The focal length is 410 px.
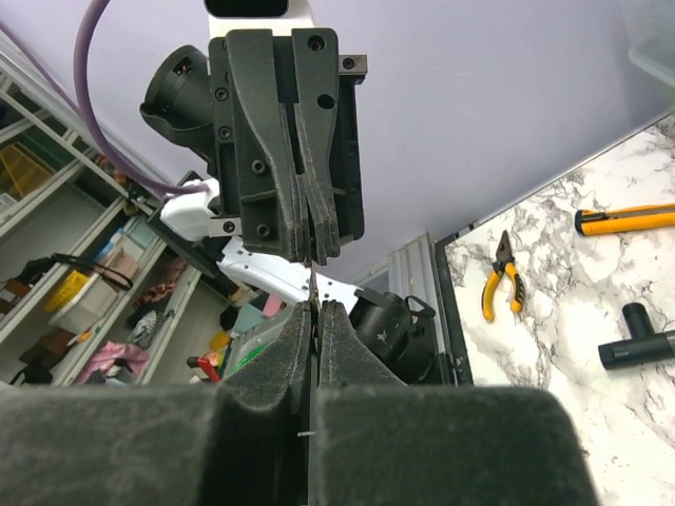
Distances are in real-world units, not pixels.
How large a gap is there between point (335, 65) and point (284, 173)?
0.228 feet

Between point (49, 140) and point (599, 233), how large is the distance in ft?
8.600

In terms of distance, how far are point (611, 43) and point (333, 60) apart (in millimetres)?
577

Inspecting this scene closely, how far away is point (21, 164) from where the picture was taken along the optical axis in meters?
2.119

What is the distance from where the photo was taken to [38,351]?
1893mm

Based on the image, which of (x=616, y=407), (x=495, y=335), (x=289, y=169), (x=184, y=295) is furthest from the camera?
(x=184, y=295)

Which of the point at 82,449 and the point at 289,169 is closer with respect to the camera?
the point at 82,449

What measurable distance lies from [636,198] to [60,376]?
7.155 ft

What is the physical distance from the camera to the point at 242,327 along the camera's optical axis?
2.717m

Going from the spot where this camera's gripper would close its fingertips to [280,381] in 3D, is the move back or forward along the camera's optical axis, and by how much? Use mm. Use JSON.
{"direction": "back", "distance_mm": 71}

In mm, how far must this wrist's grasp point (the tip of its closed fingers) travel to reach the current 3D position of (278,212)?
60

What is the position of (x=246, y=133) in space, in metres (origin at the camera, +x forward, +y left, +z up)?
(0.190, 0.043, 0.056)

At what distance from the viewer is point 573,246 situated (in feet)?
1.765

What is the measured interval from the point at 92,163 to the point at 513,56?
7.754 feet

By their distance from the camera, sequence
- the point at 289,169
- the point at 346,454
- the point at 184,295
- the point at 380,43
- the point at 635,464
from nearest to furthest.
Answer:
the point at 346,454, the point at 289,169, the point at 635,464, the point at 380,43, the point at 184,295

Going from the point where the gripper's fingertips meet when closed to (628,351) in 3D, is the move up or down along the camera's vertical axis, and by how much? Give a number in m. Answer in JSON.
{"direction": "down", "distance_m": 0.071}

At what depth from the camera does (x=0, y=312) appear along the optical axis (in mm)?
1769

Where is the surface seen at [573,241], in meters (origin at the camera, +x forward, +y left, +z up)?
(0.542, -0.307, 0.019)

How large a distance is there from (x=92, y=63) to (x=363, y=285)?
587mm

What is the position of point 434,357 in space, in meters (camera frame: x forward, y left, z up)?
(0.572, -0.129, -0.141)

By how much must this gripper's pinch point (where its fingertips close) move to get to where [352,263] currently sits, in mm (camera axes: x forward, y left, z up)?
(706, -31, 5)

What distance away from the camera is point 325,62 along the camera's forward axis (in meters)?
0.184

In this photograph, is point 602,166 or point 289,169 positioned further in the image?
point 602,166

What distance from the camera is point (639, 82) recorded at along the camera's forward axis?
59.6 cm

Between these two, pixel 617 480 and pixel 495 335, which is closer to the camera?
pixel 617 480

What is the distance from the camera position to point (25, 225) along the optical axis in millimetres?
2088

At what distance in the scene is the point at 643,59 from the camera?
1.616ft
